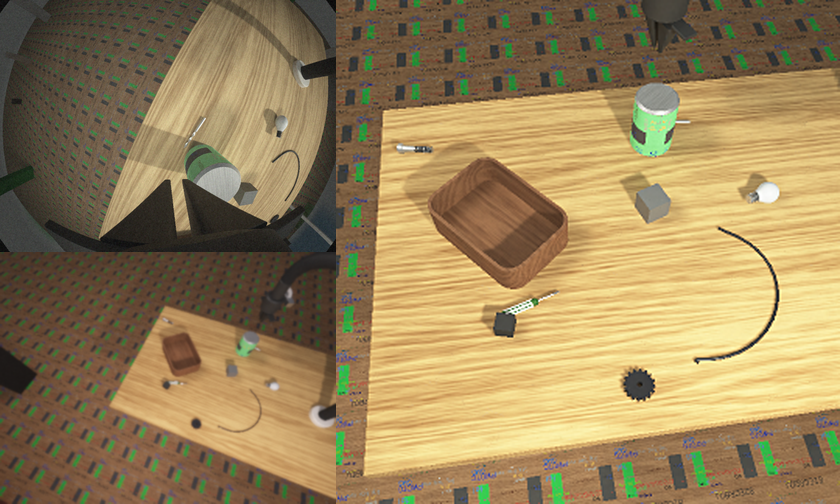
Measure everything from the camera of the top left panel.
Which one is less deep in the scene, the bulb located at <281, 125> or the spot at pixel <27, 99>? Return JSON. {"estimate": "bulb located at <281, 125>"}
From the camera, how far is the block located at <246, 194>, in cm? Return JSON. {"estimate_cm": 21.6}
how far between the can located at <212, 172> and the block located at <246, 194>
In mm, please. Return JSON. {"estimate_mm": 173}
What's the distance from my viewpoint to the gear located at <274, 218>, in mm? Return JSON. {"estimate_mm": 260}
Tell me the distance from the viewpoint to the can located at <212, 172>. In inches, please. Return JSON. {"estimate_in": 5.6}
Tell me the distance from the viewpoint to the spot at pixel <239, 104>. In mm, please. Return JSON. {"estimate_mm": 239}
